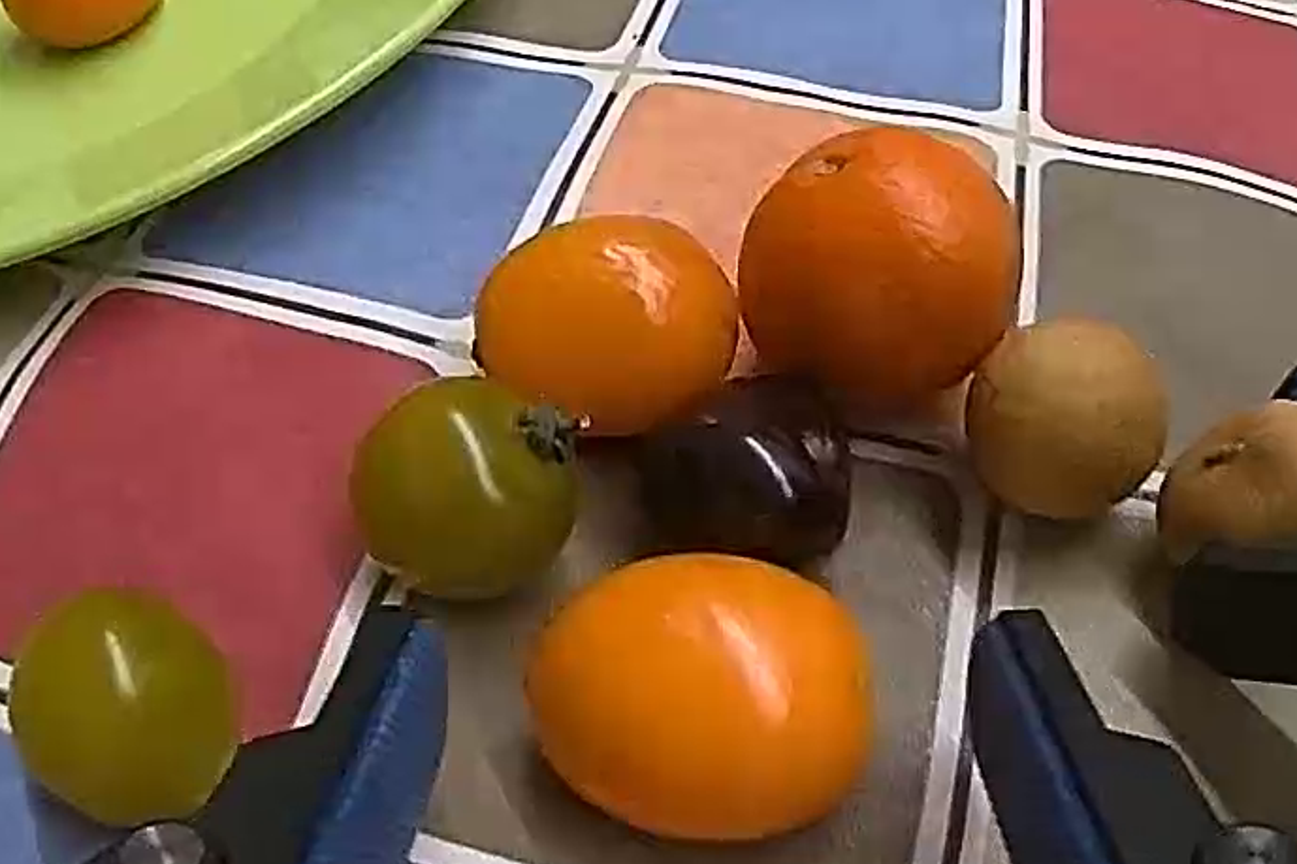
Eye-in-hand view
To bring the green tomato located at (123,703) to the orange tomato located at (703,699), is the motion to the right or to the left in the image? Answer in JSON.
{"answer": "right"}
is the orange tomato located at (703,699) less than 0.07 m across
Answer in JSON.
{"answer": true}
